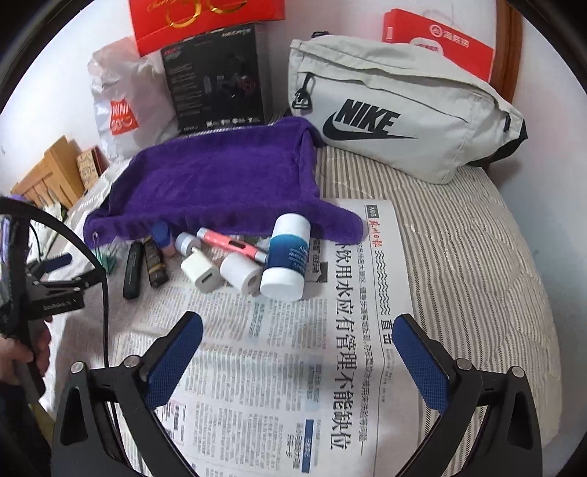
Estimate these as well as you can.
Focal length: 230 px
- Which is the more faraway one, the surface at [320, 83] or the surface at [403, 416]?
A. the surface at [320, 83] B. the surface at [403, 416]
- A.
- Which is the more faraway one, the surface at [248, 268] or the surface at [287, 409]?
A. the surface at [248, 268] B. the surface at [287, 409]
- A.
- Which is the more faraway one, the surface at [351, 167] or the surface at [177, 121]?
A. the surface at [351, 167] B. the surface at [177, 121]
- B.
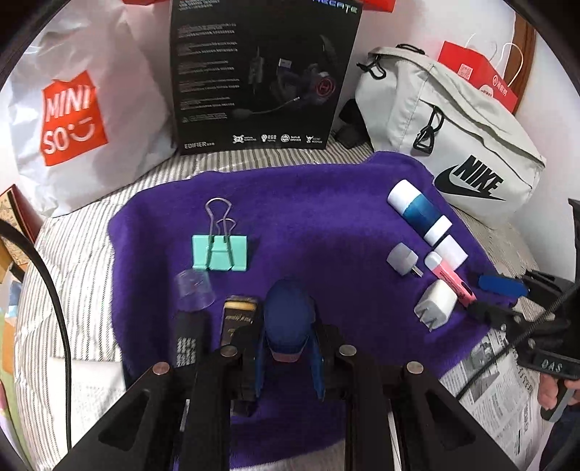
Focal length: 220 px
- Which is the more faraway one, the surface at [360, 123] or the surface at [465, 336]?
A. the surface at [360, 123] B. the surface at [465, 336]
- A.
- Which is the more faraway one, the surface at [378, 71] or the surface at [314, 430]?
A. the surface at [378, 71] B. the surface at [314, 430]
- A.
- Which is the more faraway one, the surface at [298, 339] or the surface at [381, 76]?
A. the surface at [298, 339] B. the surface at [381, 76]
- B.
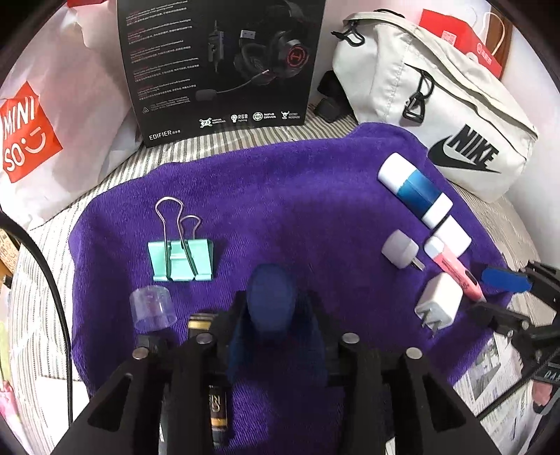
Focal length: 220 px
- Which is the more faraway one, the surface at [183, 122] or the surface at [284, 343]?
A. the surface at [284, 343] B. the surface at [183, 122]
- B.
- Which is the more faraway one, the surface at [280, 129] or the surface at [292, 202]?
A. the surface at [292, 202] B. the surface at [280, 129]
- B.
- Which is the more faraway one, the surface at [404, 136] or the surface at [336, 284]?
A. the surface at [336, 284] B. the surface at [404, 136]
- B.
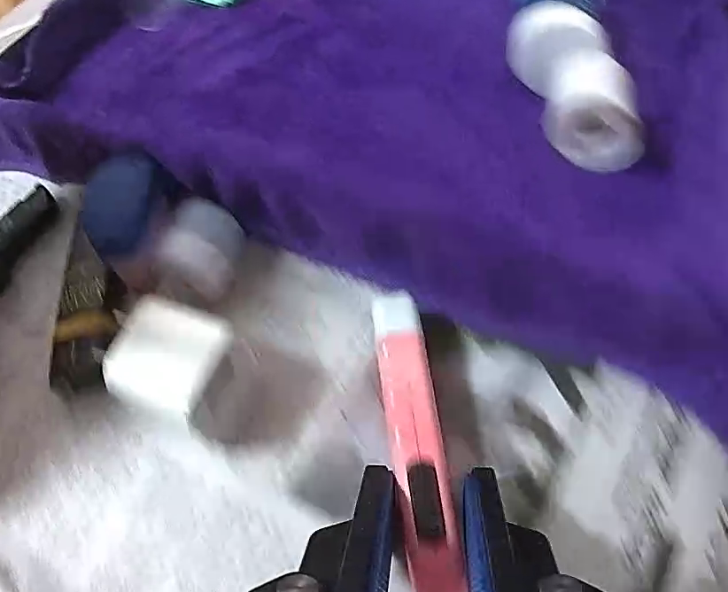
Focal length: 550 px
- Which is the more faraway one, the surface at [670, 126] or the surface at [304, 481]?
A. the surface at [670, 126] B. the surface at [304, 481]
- A.
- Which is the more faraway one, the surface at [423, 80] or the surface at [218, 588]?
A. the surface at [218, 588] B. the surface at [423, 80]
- B.
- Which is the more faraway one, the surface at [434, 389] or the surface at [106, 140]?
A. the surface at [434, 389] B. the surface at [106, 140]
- B.
